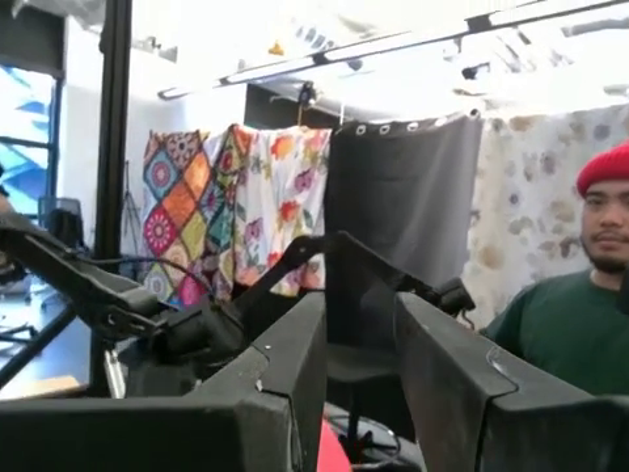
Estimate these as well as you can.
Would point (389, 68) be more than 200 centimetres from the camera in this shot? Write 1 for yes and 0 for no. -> 1
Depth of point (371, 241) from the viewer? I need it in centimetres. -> 238.4
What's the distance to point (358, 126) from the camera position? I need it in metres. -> 2.470
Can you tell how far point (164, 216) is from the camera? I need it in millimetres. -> 3451
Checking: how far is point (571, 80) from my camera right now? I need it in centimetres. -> 337.6
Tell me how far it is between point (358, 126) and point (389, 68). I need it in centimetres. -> 198.6
